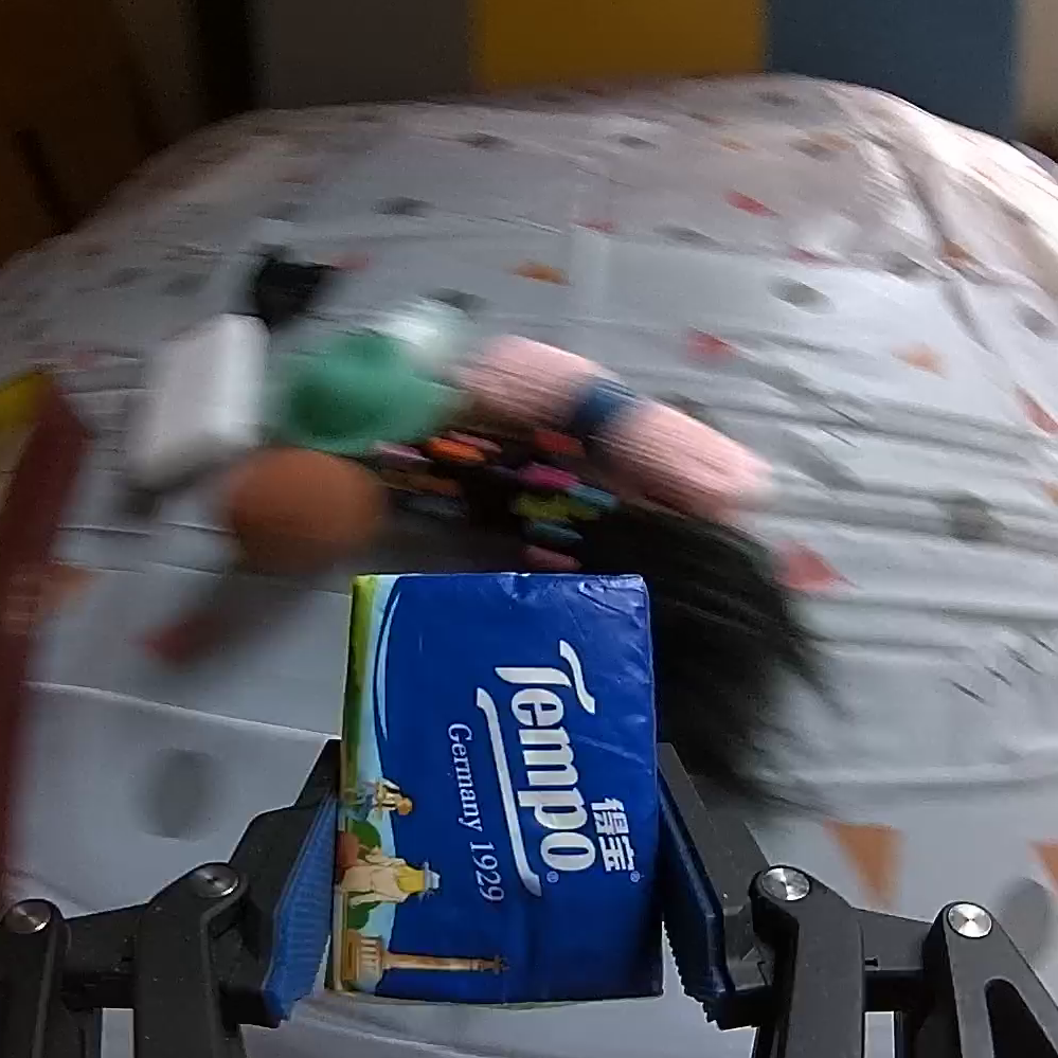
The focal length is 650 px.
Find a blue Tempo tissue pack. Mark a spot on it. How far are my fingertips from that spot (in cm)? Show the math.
Where the fingertips would meet: at (502, 764), depth ≈ 12.9 cm
Blue Tempo tissue pack: at (498, 827), depth ≈ 9.4 cm
Ahead = object depth - fingertip depth = 9.4 - 12.9 = -3.5 cm
Right of the fingertips ≈ -0.1 cm
Down from the fingertips ≈ 0.0 cm
Distance = √(ahead² + right² + down²) = √((-3.5)² + (-0.1)² + 0.0²) = 3.5 cm
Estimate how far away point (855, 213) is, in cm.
36.2
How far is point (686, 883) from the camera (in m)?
0.083
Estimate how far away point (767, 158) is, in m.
0.418
